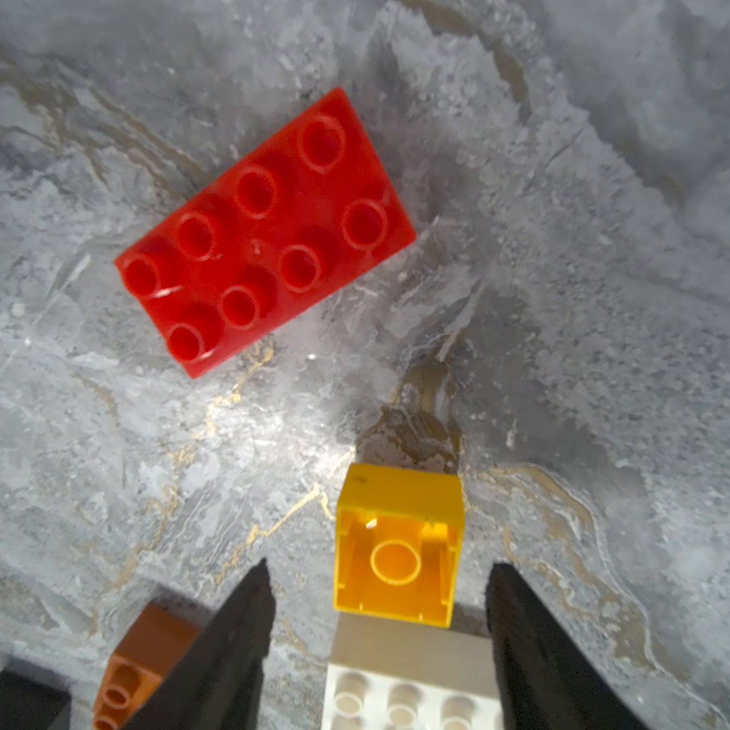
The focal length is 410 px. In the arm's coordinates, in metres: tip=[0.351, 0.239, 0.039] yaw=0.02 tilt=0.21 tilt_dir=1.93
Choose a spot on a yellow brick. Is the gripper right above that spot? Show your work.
Yellow brick: pixel (396, 506)
Going straight down, the gripper lands at: (390, 553)
Offset right in the image ≈ 0.001 m
Offset up in the image ≈ 0.013 m
Image right, in the arm's axes = (cos(yaw), sin(yaw)) = (cos(0.02), sin(0.02)) = (1.000, 0.020)
Image up, in the arm's axes = (-sin(yaw), cos(yaw)) = (-0.020, 1.000)
Move = offset right × image right + offset up × image up = 0.001 × (1.000, 0.020) + 0.013 × (-0.020, 1.000) = (0.001, 0.013) m
Goal = tip + move = (0.351, 0.239) + (0.001, 0.013) = (0.352, 0.252) m
Distance to move = √(0.001² + 0.013²) = 0.013 m
Lined up (within 0.02 m)? 0.013 < 0.02, so yes
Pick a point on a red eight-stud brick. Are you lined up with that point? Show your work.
Red eight-stud brick: pixel (264, 233)
Going straight down, the gripper lands at: (390, 553)
Offset right in the image ≈ -0.027 m
Offset up in the image ≈ 0.075 m
Image right, in the arm's axes = (cos(yaw), sin(yaw)) = (cos(0.02), sin(0.02)) = (1.000, 0.020)
Image up, in the arm's axes = (-sin(yaw), cos(yaw)) = (-0.020, 1.000)
Move = offset right × image right + offset up × image up = -0.027 × (1.000, 0.020) + 0.075 × (-0.020, 1.000) = (-0.029, 0.074) m
Goal = tip + move = (0.351, 0.239) + (-0.029, 0.074) = (0.322, 0.313) m
Distance to move = √((-0.029)² + 0.074²) = 0.079 m
Lined up (within 0.02 m)? 0.079 ≥ 0.02, so no
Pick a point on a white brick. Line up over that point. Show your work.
White brick: pixel (412, 677)
Going straight down, the gripper lands at: (390, 553)
Offset right in the image ≈ 0.006 m
Offset up in the image ≈ -0.044 m
Image right, in the arm's axes = (cos(yaw), sin(yaw)) = (cos(0.02), sin(0.02)) = (1.000, 0.020)
Image up, in the arm's axes = (-sin(yaw), cos(yaw)) = (-0.020, 1.000)
Move = offset right × image right + offset up × image up = 0.006 × (1.000, 0.020) + (-0.044) × (-0.020, 1.000) = (0.007, -0.044) m
Goal = tip + move = (0.351, 0.239) + (0.007, -0.044) = (0.358, 0.195) m
Distance to move = √(0.007² + (-0.044)²) = 0.045 m
Lined up before the move (within 0.02 m)? 0.045 ≥ 0.02, so no
